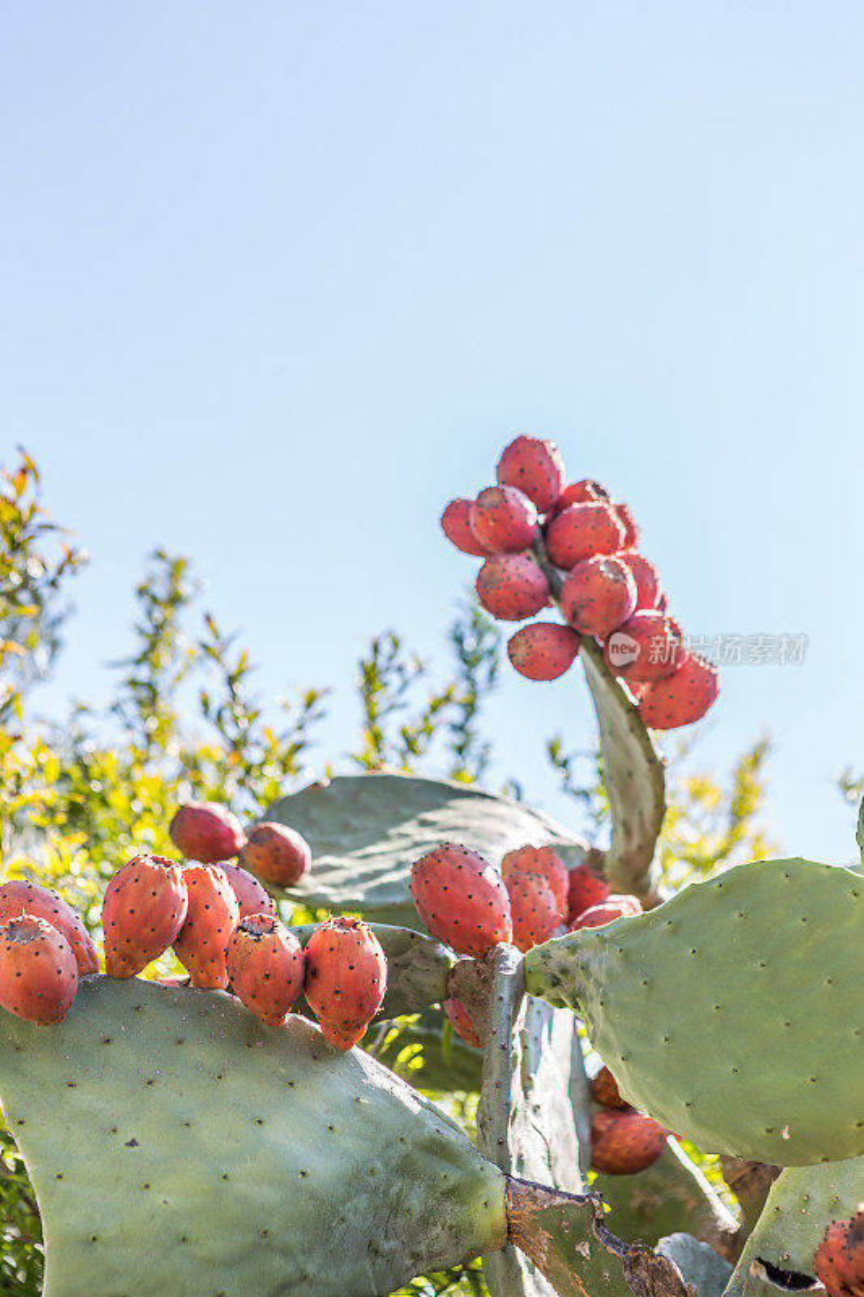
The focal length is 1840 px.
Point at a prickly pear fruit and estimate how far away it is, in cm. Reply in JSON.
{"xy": [344, 978], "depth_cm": 92.9}
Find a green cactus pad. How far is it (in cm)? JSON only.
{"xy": [396, 837], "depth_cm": 136.8}
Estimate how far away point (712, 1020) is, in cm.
92.4
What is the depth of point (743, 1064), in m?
0.907
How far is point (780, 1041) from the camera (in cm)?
89.9
